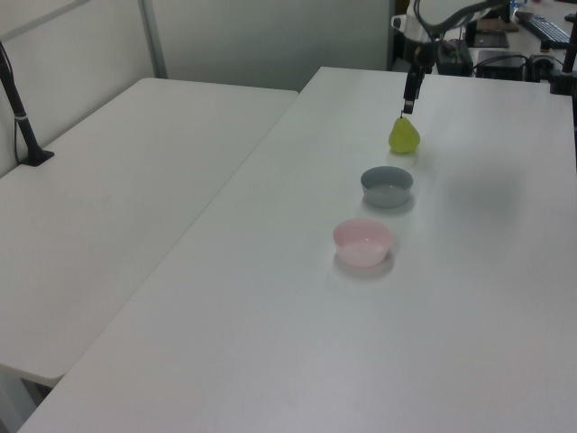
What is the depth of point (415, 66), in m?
1.247
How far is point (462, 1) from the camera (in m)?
1.019
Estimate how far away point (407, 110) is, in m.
1.295
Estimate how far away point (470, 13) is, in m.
1.022
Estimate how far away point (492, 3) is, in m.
0.990
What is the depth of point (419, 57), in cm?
123.3
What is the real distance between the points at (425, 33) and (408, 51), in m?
0.058
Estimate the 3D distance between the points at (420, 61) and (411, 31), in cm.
7.2
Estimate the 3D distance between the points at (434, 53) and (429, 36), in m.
0.051
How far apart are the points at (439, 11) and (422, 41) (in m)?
0.160
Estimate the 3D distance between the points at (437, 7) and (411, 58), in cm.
20.1
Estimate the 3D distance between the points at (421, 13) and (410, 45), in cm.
15.6
